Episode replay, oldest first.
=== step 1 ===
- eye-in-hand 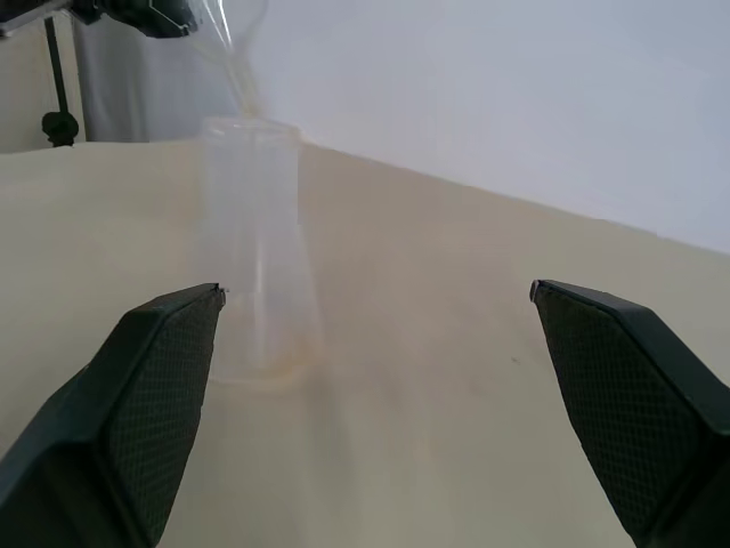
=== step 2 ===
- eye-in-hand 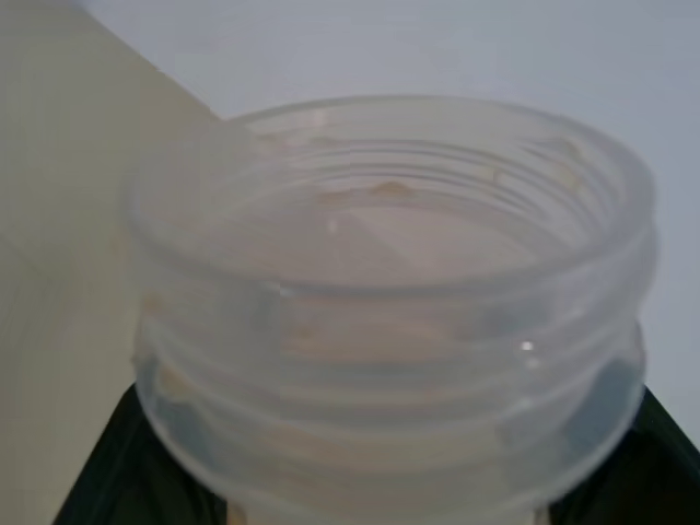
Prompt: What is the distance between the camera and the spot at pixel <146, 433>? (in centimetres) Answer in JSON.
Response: {"result_cm": 6.2}

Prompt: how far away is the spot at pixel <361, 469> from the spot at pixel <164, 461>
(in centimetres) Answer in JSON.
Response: {"result_cm": 3.2}

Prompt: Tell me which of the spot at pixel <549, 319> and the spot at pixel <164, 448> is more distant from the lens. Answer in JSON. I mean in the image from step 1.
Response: {"result": "spot at pixel <549, 319>"}

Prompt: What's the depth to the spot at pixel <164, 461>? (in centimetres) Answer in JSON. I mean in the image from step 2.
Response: {"result_cm": 6.1}

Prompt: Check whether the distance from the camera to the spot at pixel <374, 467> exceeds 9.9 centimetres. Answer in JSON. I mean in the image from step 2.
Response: {"result": false}

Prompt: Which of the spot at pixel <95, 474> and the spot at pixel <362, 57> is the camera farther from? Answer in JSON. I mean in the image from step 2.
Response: {"result": "spot at pixel <362, 57>"}

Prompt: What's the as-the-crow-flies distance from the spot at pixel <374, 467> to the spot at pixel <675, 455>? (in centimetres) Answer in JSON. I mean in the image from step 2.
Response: {"result_cm": 4.4}

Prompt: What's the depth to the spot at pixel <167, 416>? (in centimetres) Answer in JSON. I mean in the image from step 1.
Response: {"result_cm": 7.2}

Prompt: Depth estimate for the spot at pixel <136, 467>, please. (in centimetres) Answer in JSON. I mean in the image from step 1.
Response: {"result_cm": 6.2}

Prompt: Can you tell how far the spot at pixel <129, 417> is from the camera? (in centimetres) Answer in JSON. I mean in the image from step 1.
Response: {"result_cm": 6.0}

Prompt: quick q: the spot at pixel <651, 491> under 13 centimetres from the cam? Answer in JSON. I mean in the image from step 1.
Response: {"result": true}

